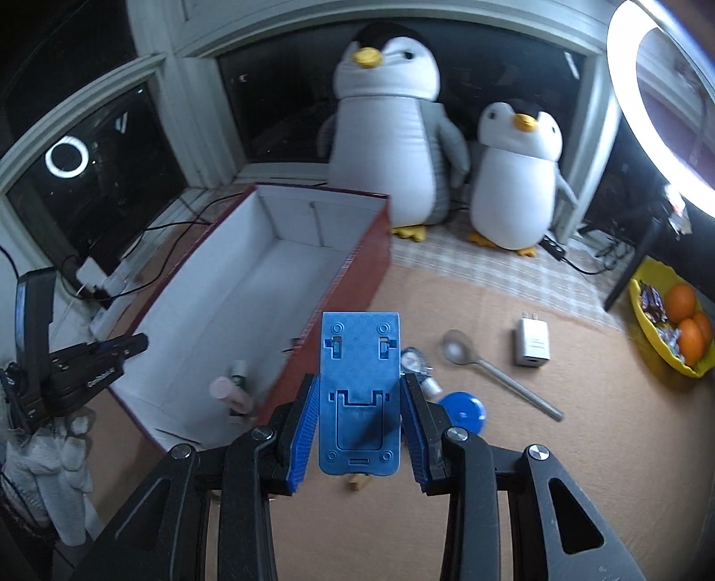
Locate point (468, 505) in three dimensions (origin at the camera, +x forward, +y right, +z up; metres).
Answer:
(0.048, 0.025, -0.045)

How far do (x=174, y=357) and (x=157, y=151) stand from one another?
1.551 ft

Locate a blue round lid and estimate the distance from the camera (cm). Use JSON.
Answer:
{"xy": [465, 411], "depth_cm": 23.0}

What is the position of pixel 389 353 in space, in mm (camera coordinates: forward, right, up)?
(122, 14, -19)

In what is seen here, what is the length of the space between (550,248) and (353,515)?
438mm

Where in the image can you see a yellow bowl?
[662, 353]

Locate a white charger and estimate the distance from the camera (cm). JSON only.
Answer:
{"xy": [534, 342], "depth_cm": 25.0}

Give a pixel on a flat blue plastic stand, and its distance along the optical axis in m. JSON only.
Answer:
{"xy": [359, 393], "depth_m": 0.115}

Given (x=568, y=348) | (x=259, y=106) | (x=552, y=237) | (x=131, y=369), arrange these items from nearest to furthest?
(x=131, y=369) < (x=568, y=348) < (x=552, y=237) < (x=259, y=106)

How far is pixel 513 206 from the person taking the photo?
28.8 centimetres

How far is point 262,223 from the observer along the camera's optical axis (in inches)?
14.46

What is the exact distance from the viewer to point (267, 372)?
0.284 metres

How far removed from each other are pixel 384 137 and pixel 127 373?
39.5 centimetres

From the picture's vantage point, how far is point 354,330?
126 mm

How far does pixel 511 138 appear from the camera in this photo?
0.778 feet

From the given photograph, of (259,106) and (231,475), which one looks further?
(259,106)

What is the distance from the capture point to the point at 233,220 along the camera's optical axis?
1.016ft

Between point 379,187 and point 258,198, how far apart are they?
16.4cm

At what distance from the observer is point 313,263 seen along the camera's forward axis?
0.367 meters

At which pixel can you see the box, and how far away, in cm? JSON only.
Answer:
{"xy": [250, 286], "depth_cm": 35.4}

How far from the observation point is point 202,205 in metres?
0.514

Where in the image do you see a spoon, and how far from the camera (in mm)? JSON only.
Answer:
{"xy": [487, 371], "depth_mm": 263}

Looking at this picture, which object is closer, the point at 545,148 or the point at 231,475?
the point at 231,475
